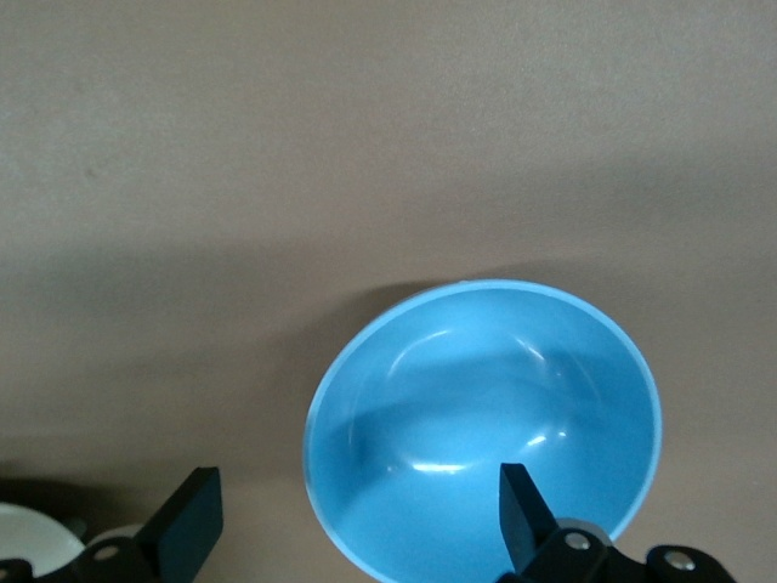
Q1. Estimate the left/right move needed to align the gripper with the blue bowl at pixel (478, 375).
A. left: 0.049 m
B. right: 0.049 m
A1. B

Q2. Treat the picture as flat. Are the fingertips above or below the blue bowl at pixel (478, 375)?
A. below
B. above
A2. A

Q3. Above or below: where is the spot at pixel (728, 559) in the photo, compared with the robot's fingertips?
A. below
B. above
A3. A

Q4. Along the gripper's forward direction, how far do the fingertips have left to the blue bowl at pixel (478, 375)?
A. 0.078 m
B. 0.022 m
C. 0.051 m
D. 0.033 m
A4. C

